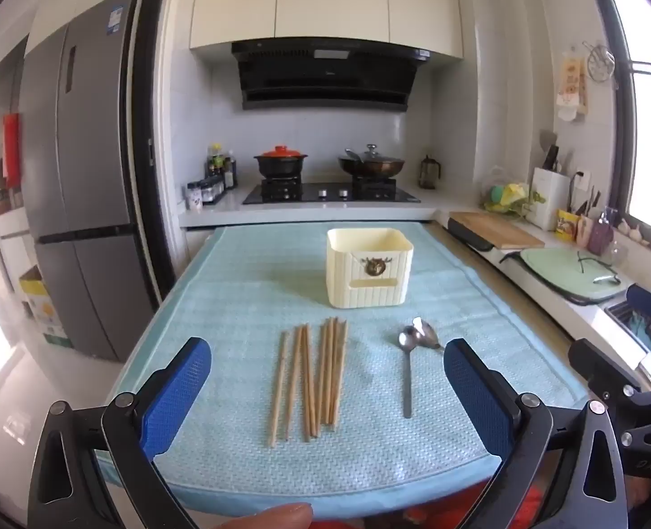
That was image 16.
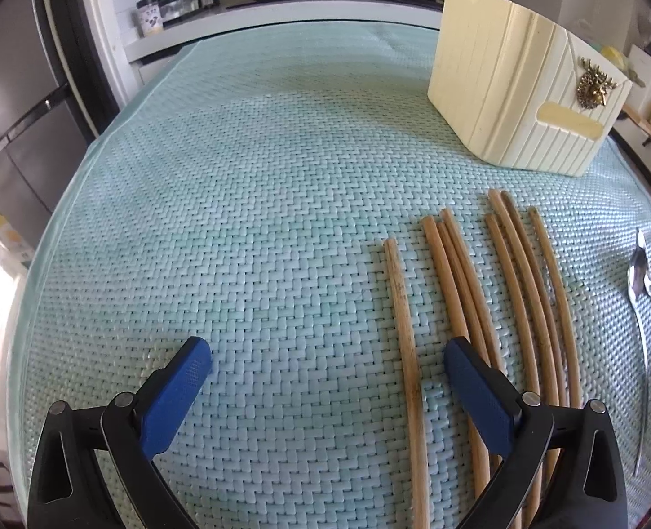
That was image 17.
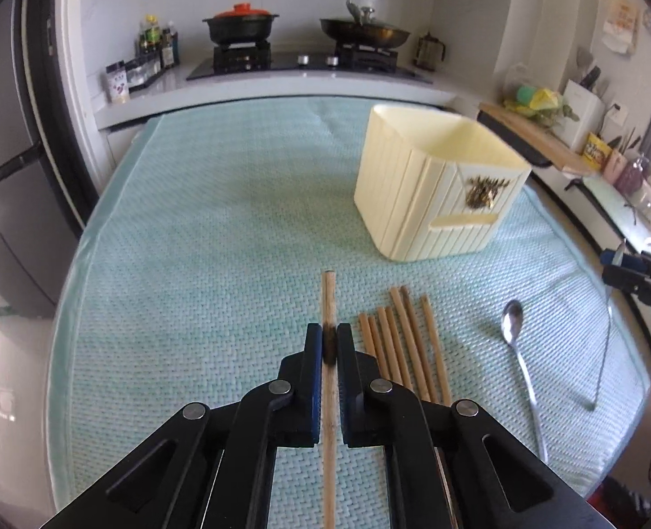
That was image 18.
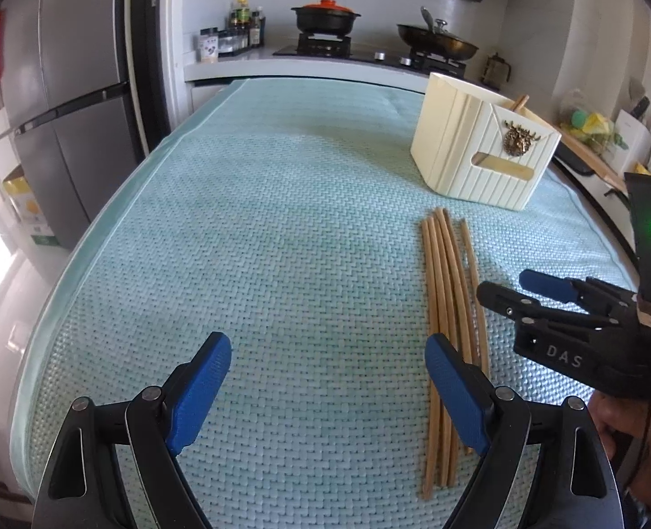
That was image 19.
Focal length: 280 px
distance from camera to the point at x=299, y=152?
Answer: 33.0 centimeters
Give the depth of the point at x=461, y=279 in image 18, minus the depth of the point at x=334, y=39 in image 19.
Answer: -47.2 centimeters
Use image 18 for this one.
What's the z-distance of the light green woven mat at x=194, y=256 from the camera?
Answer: 26.8 centimeters
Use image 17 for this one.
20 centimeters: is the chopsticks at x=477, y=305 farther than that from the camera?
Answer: no
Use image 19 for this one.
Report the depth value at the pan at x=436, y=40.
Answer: 64.4 centimeters
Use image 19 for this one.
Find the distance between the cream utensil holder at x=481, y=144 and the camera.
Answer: 23.8 centimeters
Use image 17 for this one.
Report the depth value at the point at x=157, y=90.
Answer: 27.3 centimeters
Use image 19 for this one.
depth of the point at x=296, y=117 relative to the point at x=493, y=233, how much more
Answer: 15.6 centimeters
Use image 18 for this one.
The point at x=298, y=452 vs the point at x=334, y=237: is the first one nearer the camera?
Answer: yes
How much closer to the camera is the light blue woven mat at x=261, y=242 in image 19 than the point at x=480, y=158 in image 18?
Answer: 6.9 centimeters
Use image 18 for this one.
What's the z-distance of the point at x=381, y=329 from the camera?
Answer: 23.3 centimeters
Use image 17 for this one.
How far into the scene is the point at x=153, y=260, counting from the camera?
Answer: 13.4 centimeters
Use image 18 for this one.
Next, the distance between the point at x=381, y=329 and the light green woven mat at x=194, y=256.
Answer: 20.0 centimeters
